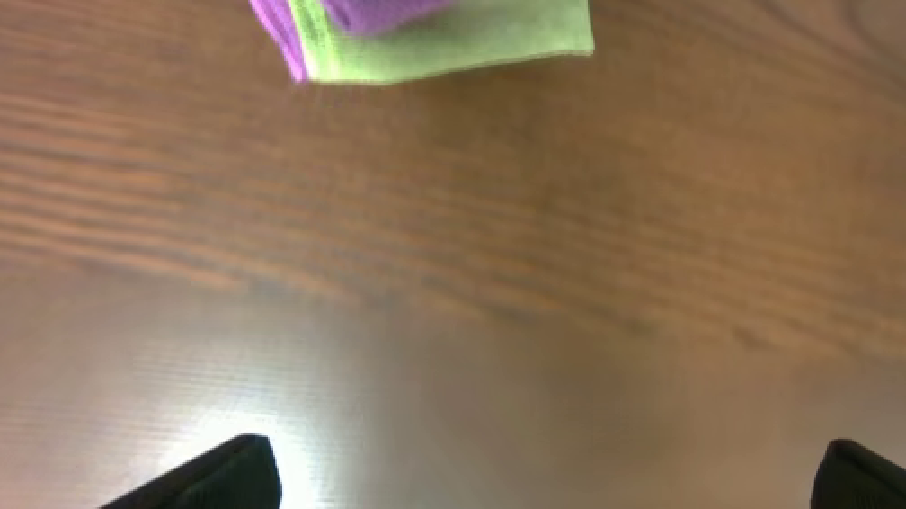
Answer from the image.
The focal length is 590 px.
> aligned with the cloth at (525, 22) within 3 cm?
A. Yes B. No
B. No
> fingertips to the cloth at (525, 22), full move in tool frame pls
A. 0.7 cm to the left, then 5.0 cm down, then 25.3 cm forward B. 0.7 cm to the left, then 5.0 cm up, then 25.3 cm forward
B. 0.7 cm to the left, then 5.0 cm up, then 25.3 cm forward
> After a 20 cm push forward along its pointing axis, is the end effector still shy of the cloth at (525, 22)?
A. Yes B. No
A. Yes
